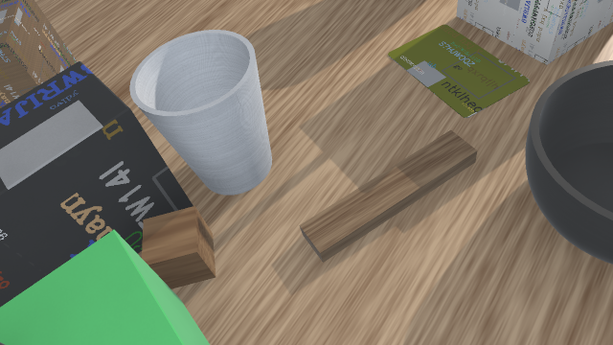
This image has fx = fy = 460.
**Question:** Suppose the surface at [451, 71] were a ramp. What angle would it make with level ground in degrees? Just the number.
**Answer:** 0

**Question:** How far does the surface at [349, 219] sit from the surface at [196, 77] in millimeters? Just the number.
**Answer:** 124

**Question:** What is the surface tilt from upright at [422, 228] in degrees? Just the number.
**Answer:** 90

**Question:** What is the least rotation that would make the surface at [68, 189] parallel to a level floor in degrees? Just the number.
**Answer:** 90

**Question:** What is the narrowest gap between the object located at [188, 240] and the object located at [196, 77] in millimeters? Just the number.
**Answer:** 24

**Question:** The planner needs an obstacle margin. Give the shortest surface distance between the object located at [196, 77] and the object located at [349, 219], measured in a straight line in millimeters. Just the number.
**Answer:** 47

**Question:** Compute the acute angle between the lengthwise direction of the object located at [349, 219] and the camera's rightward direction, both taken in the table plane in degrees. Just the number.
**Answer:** 32

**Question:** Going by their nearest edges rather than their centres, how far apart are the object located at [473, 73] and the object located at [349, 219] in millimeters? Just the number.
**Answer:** 22

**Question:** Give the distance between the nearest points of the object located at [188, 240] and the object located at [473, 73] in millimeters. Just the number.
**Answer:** 170

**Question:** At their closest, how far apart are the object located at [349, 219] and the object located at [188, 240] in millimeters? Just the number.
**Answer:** 52

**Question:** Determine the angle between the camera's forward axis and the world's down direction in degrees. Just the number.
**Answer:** 40

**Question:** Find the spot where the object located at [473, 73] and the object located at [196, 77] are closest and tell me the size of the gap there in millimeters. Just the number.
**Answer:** 113

